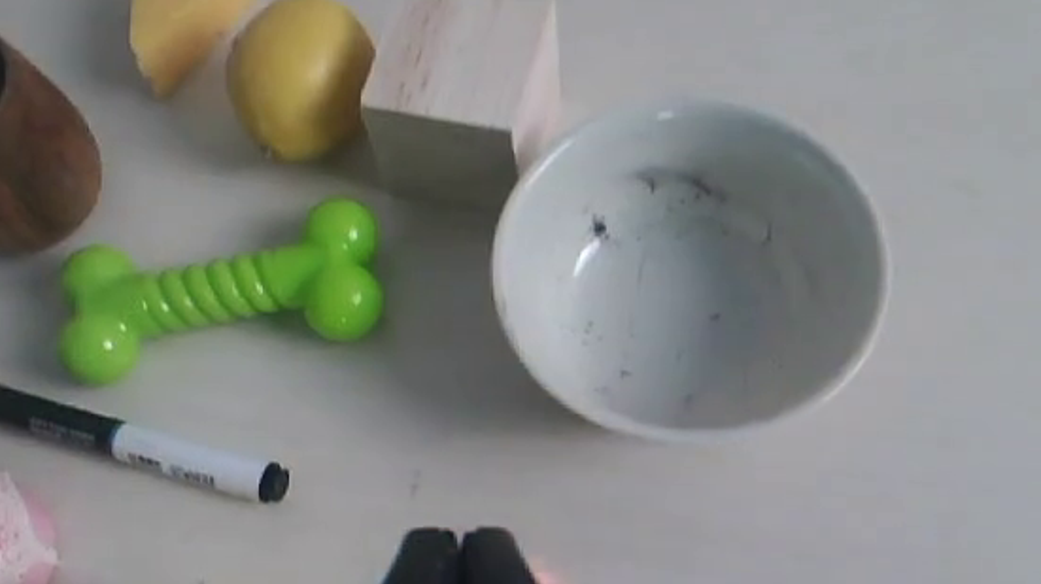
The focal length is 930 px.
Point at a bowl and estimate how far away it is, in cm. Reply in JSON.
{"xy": [690, 267], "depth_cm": 36.0}
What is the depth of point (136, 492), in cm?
36.7
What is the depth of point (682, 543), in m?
0.328
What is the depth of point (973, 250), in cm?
35.4
